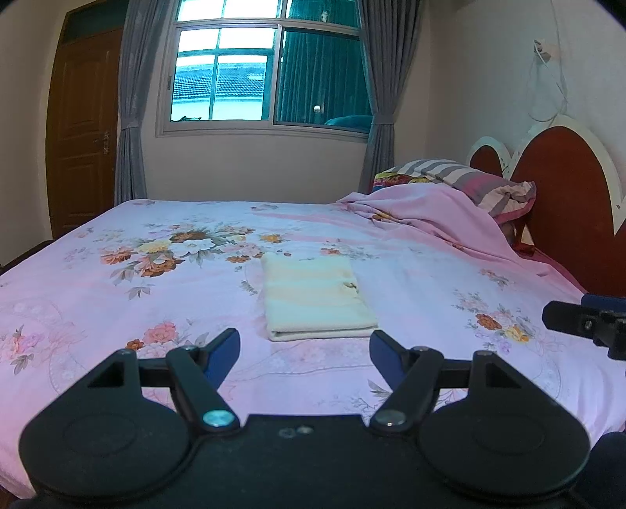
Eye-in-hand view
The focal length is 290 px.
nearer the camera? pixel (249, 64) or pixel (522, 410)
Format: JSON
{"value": "pixel (522, 410)"}
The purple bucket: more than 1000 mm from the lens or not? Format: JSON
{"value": null}
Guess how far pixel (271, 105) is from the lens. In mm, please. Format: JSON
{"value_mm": 1942}
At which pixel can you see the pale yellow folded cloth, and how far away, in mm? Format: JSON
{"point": [314, 300], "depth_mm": 529}
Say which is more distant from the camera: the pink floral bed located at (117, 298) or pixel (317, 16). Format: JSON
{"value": "pixel (317, 16)"}
